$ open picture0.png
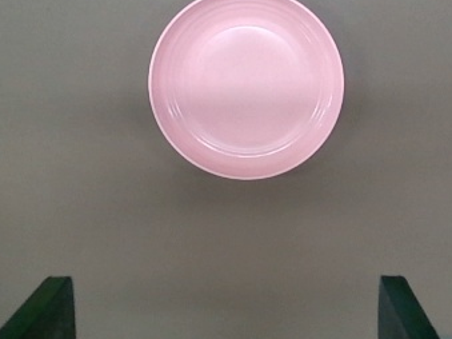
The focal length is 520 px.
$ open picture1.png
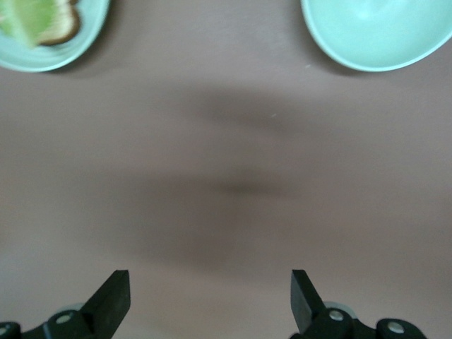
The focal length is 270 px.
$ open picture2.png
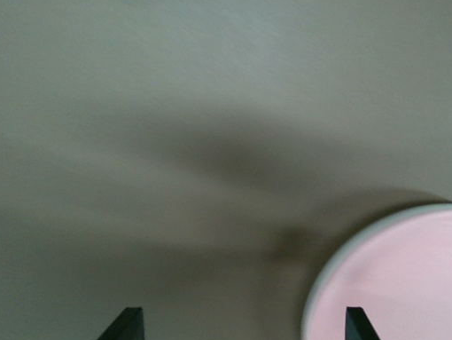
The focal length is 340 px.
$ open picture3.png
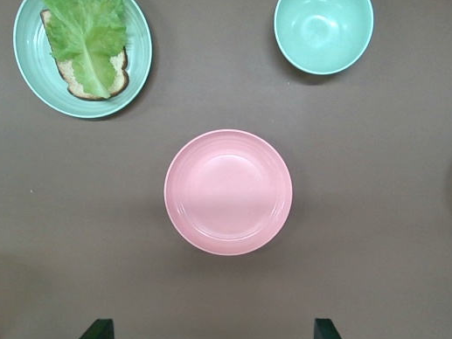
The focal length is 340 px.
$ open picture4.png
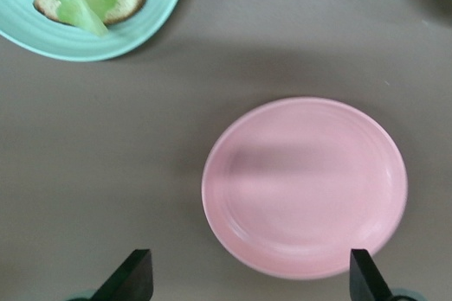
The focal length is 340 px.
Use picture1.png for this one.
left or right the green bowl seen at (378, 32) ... Right
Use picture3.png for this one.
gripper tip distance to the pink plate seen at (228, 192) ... 38.6 centimeters
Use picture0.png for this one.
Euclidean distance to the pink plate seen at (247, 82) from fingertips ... 38.6 centimeters
